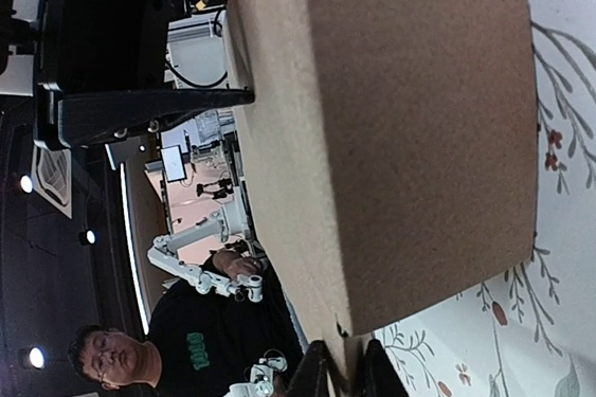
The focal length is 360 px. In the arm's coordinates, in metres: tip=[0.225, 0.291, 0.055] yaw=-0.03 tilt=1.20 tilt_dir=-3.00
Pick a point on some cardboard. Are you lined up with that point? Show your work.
Cardboard: at (379, 42)
Where the gripper would land if lowered straight down: (478, 297)
Gap right in the picture ≈ -0.005 m
Gap up in the picture ≈ 0.081 m
Picture right, in the arm's axes = (cos(yaw), sin(yaw)) = (cos(-0.03), sin(-0.03)) = (1.000, -0.030)
Picture up, in the arm's axes = (-sin(yaw), cos(yaw)) = (0.030, 1.000)
Move = gap right × picture right + gap up × picture up = -0.005 × (1.000, -0.030) + 0.081 × (0.030, 1.000) = (-0.003, 0.081) m
New position = tip + move = (0.225, 0.291) + (-0.003, 0.081) = (0.222, 0.372) m
Length of the move = √((-0.003)² + 0.081²) = 0.081 m
Lined up (within 0.02 m)? 0.081 ≥ 0.02, so no
